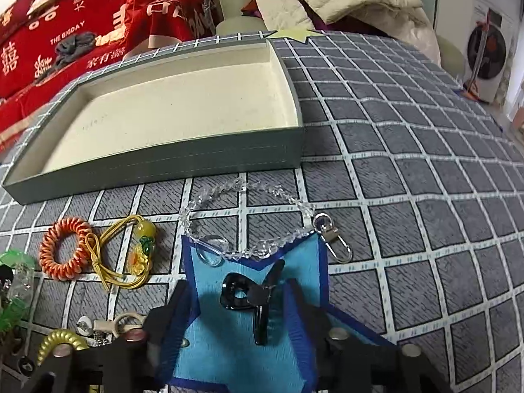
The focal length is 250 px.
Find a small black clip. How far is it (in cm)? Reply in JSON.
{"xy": [241, 294], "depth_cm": 12.3}
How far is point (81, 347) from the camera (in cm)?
11.6
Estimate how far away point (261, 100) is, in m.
0.230
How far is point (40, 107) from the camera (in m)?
0.917
